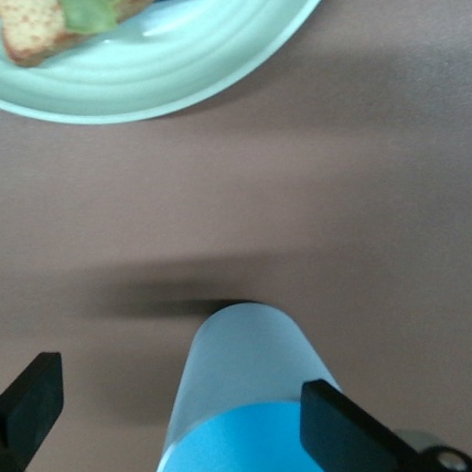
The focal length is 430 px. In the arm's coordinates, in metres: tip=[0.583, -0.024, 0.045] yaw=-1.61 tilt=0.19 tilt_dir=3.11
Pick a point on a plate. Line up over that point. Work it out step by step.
Plate: pixel (171, 57)
Spot straight below the gripper: (188, 379)
Gap right in the image ≈ -0.006 m
Gap up in the image ≈ 0.120 m
Image right, in the arm's axes = (cos(yaw), sin(yaw)) = (cos(-1.61), sin(-1.61)) = (-0.039, -0.999)
Image up, in the arm's axes = (-sin(yaw), cos(yaw)) = (0.999, -0.039)
Move = gap right × image right + gap up × image up = -0.006 × (-0.039, -0.999) + 0.120 × (0.999, -0.039) = (0.120, 0.001) m
Goal = tip + move = (0.583, -0.024) + (0.120, 0.001) = (0.703, -0.023) m
Length of the move = √(0.120² + 0.001²) = 0.120 m
Already lined up (within 0.02 m)? 0.120 ≥ 0.02, so no
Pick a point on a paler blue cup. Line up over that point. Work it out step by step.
Paler blue cup: pixel (235, 419)
Spot straight below the gripper: (188, 379)
Gap right in the image ≈ 0.017 m
Gap up in the image ≈ 0.012 m (measured parallel to the ground, though from here the point appears below the landing spot)
Image right, in the arm's axes = (cos(yaw), sin(yaw)) = (cos(-1.61), sin(-1.61)) = (-0.039, -0.999)
Image up, in the arm's axes = (-sin(yaw), cos(yaw)) = (0.999, -0.039)
Move = gap right × image right + gap up × image up = 0.017 × (-0.039, -0.999) + 0.012 × (0.999, -0.039) = (0.011, -0.017) m
Goal = tip + move = (0.583, -0.024) + (0.011, -0.017) = (0.594, -0.041) m
Length of the move = √(0.011² + (-0.017)²) = 0.02025 m
Already lined up (within 0.02 m)? 0.02025 ≥ 0.02, so no
